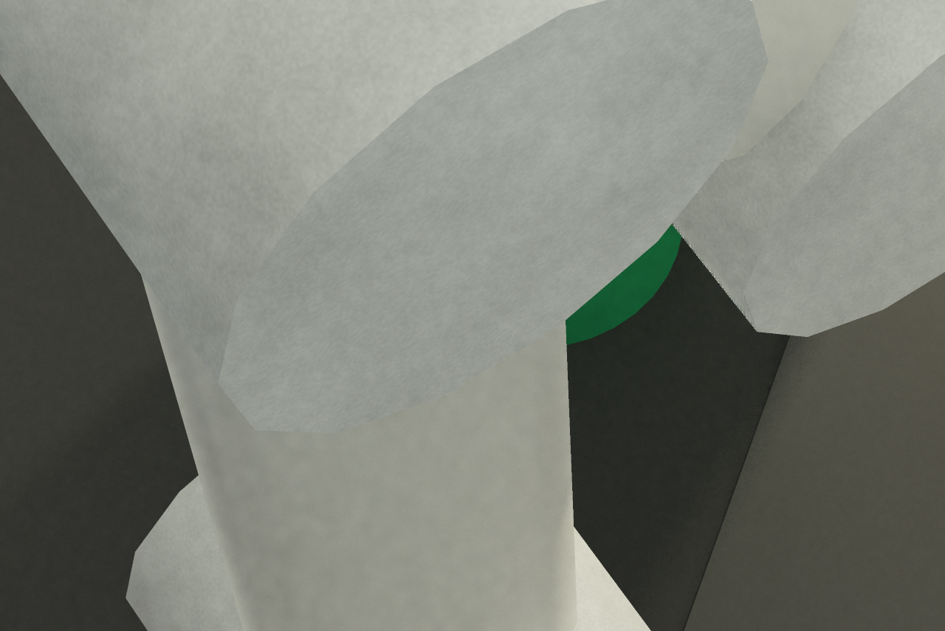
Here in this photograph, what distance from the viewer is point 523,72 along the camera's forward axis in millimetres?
439

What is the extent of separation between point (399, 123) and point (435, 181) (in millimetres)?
20

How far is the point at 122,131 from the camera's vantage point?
1.486 feet

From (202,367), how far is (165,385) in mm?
334

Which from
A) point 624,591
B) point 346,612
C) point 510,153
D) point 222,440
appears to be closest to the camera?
point 510,153

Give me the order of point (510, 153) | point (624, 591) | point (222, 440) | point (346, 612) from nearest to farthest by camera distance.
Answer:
point (510, 153) → point (222, 440) → point (346, 612) → point (624, 591)

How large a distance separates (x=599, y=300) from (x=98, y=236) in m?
0.13

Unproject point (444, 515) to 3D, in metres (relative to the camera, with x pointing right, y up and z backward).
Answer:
(-0.005, -0.034, -0.588)

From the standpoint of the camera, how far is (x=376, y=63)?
432 mm

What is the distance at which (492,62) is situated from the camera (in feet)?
1.42

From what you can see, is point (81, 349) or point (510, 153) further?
point (81, 349)

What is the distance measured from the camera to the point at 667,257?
0.88 m

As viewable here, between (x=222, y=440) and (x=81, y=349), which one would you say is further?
(x=81, y=349)

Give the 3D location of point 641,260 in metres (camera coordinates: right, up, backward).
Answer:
(0.042, 0.014, -0.866)

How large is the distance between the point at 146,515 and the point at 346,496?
0.30 metres

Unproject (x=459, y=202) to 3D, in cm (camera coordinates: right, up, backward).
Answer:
(-0.2, 1.5, -45.8)

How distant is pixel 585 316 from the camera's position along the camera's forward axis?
876 millimetres

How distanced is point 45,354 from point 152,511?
5.3 centimetres

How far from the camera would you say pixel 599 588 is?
2.378ft

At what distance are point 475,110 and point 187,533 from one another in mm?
301

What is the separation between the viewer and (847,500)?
0.86 metres

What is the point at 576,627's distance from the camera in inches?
27.91

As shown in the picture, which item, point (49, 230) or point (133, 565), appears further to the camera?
point (49, 230)
